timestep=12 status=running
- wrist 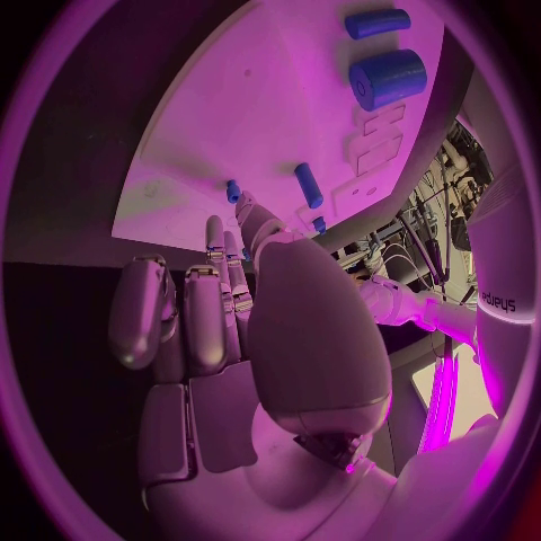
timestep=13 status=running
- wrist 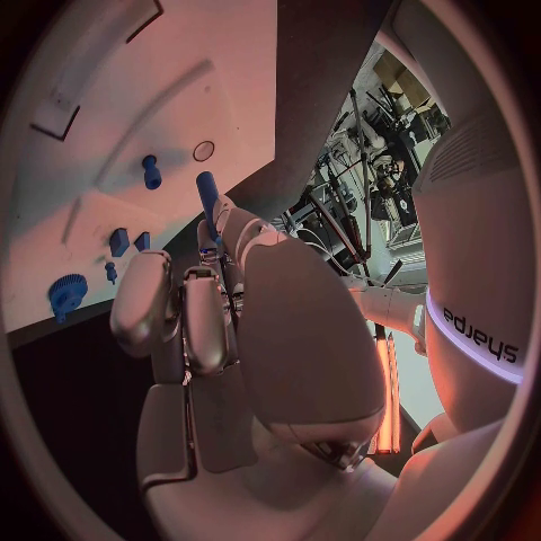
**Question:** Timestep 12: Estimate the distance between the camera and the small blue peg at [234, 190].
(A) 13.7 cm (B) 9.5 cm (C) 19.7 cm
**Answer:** A

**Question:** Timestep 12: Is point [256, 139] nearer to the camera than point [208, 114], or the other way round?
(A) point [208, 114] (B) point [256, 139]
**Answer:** A

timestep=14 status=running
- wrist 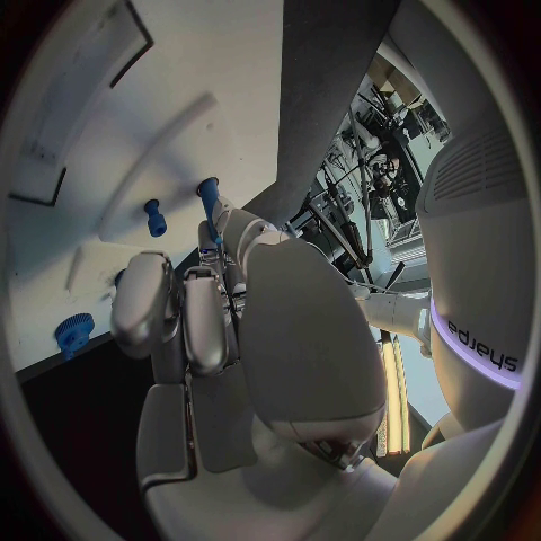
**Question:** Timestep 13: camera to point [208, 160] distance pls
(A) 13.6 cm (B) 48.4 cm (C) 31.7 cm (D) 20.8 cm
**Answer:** A

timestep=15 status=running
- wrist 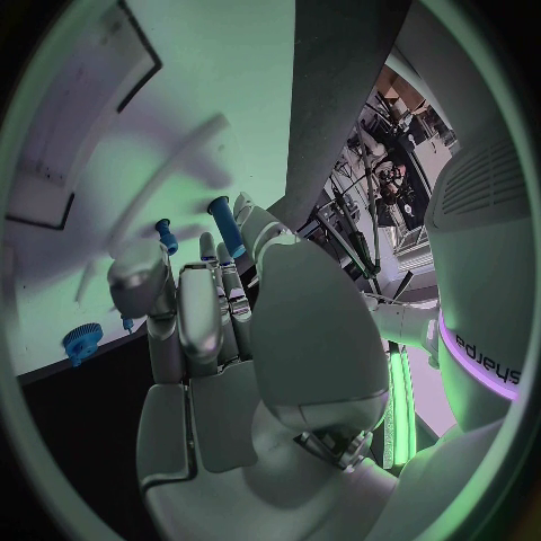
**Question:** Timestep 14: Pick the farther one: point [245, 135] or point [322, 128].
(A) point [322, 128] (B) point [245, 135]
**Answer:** A

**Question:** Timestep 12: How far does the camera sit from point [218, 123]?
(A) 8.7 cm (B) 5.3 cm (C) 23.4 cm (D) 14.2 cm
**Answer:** A

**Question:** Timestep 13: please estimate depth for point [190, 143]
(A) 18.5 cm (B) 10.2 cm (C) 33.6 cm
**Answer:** B

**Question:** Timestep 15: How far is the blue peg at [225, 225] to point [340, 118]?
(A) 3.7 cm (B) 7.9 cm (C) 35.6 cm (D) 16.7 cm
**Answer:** D

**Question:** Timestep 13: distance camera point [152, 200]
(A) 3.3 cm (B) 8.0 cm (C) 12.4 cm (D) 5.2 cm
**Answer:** C

